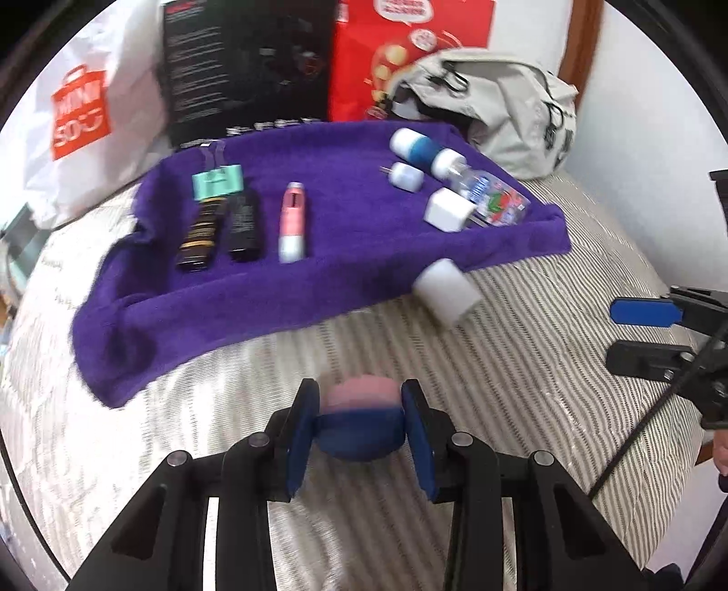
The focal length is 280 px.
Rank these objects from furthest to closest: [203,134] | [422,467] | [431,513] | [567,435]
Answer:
[203,134]
[567,435]
[431,513]
[422,467]

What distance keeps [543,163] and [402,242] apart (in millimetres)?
306

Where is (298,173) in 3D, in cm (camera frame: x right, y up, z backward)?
(-5.8, 13.2, -23.4)

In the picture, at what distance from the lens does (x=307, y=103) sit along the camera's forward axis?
28.1 cm

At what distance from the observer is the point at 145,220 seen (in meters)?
0.142

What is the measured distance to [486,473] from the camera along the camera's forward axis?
6.1 cm

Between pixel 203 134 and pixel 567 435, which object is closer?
pixel 567 435

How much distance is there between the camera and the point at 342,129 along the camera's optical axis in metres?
0.252

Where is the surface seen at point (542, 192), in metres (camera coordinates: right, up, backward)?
(0.252, 0.168, -0.298)

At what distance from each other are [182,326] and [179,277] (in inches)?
2.22

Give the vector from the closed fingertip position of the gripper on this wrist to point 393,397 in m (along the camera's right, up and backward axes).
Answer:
(0.014, 0.001, 0.022)

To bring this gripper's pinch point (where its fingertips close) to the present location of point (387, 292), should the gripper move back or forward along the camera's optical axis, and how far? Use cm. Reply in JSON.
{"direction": "forward", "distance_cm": 2.9}

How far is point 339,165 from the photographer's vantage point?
24.9 centimetres

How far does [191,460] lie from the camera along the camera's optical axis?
0.218 ft

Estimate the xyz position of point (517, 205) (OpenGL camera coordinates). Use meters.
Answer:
(0.128, 0.090, -0.190)

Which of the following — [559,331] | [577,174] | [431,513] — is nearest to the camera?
[431,513]

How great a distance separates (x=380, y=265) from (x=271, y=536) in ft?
0.464

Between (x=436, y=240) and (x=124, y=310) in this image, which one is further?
(x=436, y=240)

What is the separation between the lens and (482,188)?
204 millimetres

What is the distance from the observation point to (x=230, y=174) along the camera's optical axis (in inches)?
7.98

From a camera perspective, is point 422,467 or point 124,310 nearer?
point 422,467

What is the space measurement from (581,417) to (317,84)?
0.428m

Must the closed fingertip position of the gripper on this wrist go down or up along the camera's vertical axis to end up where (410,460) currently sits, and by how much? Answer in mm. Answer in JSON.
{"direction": "down", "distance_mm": 33}

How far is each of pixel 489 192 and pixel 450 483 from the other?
219 millimetres

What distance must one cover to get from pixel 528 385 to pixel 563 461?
54 millimetres

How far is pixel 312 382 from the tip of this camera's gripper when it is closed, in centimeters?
2.7

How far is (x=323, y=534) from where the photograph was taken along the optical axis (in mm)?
93
